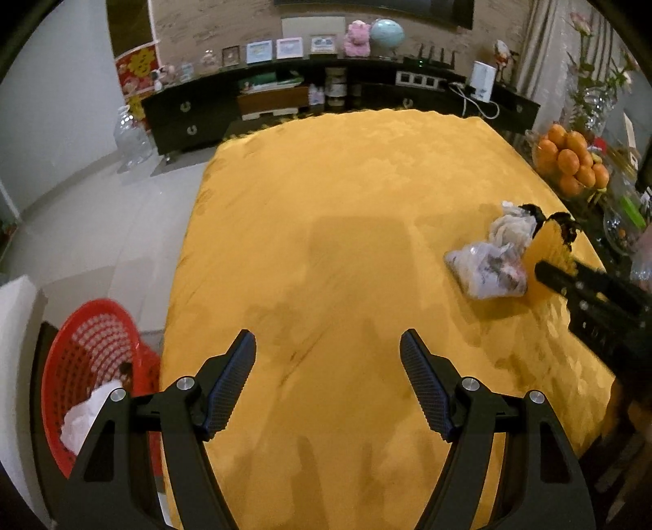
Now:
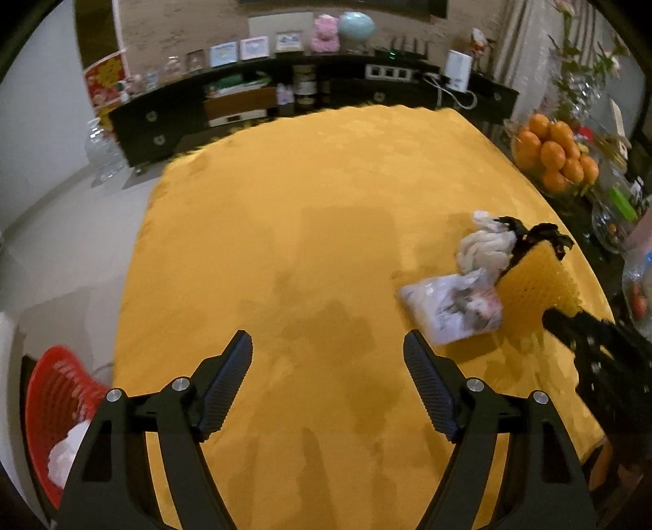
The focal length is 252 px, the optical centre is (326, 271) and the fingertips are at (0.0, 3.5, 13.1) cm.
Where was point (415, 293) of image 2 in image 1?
[460, 256]
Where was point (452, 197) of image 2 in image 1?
[482, 190]
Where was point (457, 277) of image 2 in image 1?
[492, 246]
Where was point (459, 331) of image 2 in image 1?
[496, 288]
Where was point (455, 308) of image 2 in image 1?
[492, 269]
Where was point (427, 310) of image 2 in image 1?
[471, 267]
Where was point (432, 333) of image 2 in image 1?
[475, 286]
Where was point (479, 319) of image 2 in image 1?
[510, 281]
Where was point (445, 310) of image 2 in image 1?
[484, 269]
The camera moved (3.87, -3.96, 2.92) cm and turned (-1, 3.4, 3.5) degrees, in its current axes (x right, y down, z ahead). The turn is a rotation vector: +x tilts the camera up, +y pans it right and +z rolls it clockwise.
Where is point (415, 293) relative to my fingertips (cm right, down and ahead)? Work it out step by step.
In image 1: (460, 256)
Lens distortion: too large to triangulate
Depth by eye ≈ 17.5 cm
Right of the camera ≈ 6.5 cm
Down from the camera ≈ 1.6 cm
From the fingertips = (right, down, depth) - fingertips = (6.5, 1.6, 17.5) - (0.0, 3.5, 13.1) = (6.5, -1.9, 4.4) cm
If I closed now, would that point be between the fingertips? no
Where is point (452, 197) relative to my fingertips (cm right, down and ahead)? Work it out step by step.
In image 1: (482, 190)
Lens distortion: too large to triangulate
Depth by eye ≈ 28.1 cm
Right of the camera ≈ 16.0 cm
Down from the camera ≈ -9.4 cm
From the fingertips = (right, down, depth) - fingertips = (16.0, -9.4, 28.1) - (0.0, 3.5, 13.1) = (16.0, -12.9, 15.0) cm
If I closed now, would that point be between the fingertips? no
